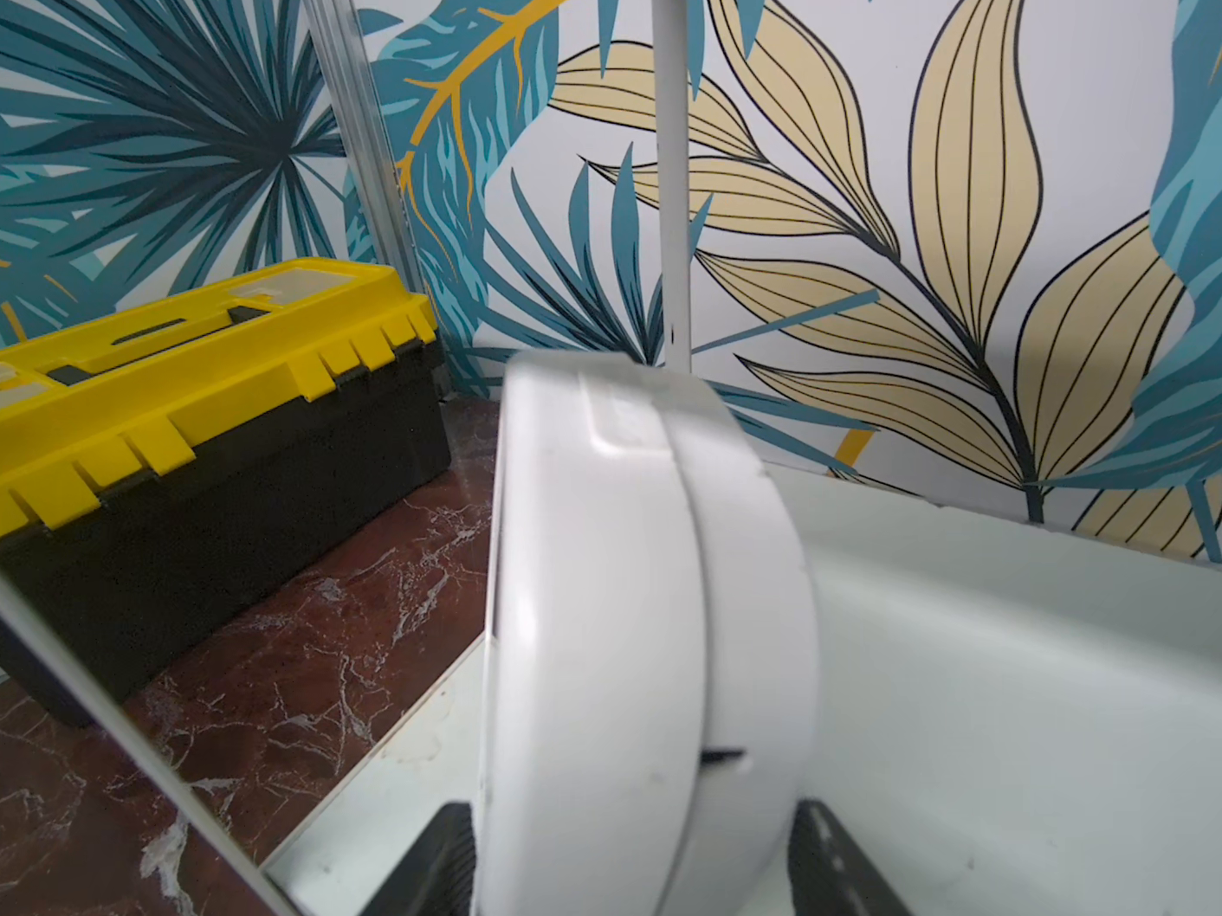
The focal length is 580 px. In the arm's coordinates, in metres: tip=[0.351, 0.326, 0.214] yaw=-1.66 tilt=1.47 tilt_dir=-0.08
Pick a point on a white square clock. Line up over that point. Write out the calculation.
White square clock: pixel (647, 633)
Where the gripper would land: (631, 830)
Error right in the picture ≈ 0.004 m
Error up in the picture ≈ -0.003 m
Picture right, in the arm's axes = (cos(yaw), sin(yaw)) = (cos(-1.66), sin(-1.66)) = (-0.089, -0.996)
Picture up, in the arm's axes = (-sin(yaw), cos(yaw)) = (0.996, -0.089)
Move = error right * picture right + error up * picture up = 0.004 * (-0.089, -0.996) + (-0.003) * (0.996, -0.089) = (-0.003, -0.004) m
Target = tip + move = (0.351, 0.326) + (-0.003, -0.004) = (0.348, 0.322) m
Distance to move = sqrt((-0.003)^2 + (-0.004)^2) = 0.005 m
Already lined up (within 0.02 m)? 0.005 < 0.02, so yes
